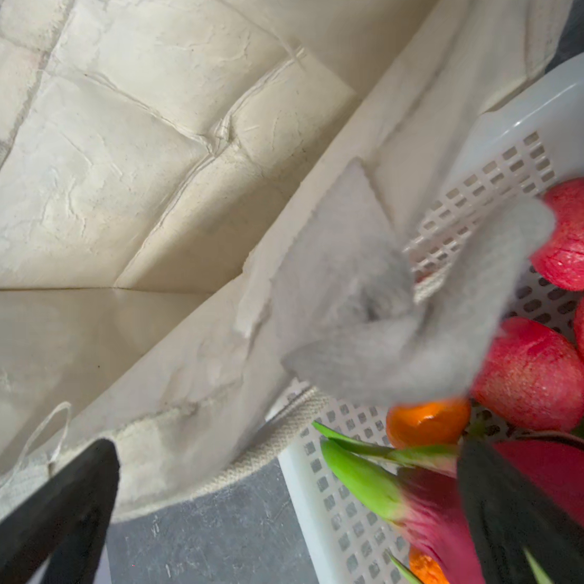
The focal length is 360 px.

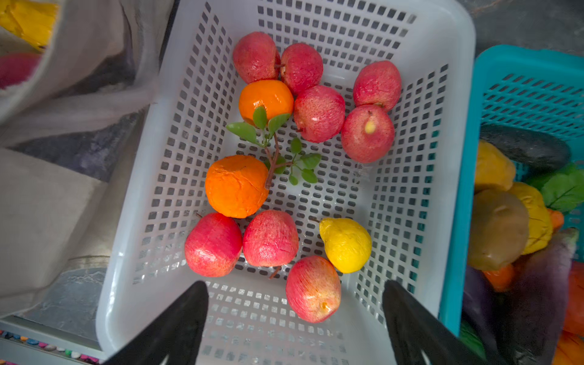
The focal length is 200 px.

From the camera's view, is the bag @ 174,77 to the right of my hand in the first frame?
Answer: no
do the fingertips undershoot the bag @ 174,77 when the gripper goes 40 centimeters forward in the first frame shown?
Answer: no
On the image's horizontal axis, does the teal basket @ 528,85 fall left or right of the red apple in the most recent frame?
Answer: right
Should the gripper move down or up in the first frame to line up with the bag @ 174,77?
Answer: up
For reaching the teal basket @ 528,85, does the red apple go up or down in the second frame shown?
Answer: up
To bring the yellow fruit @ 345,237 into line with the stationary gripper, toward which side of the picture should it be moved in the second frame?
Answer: left
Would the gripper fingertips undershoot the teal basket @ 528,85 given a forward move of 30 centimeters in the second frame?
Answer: no
